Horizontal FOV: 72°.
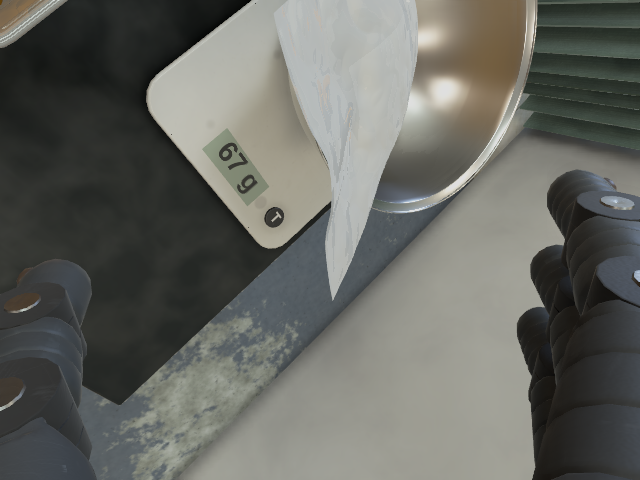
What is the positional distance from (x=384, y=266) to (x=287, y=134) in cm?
72.2

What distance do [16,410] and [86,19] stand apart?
261mm

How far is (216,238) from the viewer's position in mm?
371

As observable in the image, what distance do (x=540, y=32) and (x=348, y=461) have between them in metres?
0.928

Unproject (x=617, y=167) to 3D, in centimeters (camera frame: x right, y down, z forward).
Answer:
(62.7, -15.3, 93.4)

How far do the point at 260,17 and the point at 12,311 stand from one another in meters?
0.262

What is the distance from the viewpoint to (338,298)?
989 mm

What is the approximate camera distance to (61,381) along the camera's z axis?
0.086 metres

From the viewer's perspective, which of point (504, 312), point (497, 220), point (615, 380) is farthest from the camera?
point (497, 220)

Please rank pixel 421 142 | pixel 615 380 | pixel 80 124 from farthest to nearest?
pixel 421 142
pixel 80 124
pixel 615 380

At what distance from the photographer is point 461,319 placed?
86.7 centimetres

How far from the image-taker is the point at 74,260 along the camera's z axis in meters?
0.314

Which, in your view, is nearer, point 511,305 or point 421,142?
point 421,142

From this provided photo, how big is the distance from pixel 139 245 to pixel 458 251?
77.8 centimetres

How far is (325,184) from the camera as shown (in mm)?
390

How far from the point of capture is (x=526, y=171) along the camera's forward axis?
1.038m

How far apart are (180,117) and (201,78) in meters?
0.030

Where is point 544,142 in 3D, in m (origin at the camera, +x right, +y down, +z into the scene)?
(0.543, -0.236, 1.072)

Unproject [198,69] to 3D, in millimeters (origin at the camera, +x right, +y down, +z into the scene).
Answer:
(-81, -113, 294)

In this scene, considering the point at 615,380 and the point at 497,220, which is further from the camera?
the point at 497,220

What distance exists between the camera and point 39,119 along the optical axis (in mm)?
271

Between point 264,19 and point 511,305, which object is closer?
point 264,19

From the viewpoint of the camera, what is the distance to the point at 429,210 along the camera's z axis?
104.9 cm
